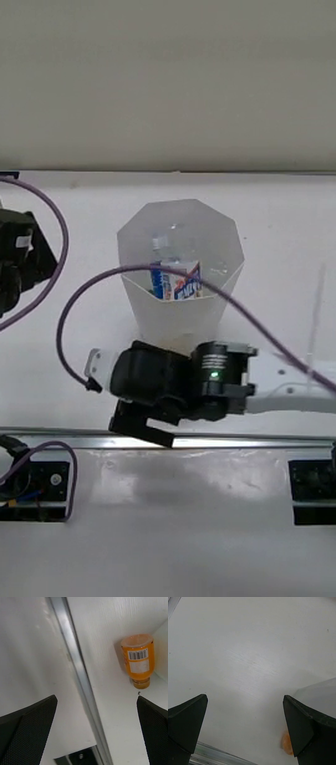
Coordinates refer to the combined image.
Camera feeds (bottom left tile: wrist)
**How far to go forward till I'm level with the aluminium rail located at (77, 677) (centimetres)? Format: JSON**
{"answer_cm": 12.2}

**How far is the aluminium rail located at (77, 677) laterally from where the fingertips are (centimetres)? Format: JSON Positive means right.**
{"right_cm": -4.9}

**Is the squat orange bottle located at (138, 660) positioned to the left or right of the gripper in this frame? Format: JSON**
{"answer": "right"}

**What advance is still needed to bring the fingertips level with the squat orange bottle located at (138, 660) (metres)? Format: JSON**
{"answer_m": 0.113}

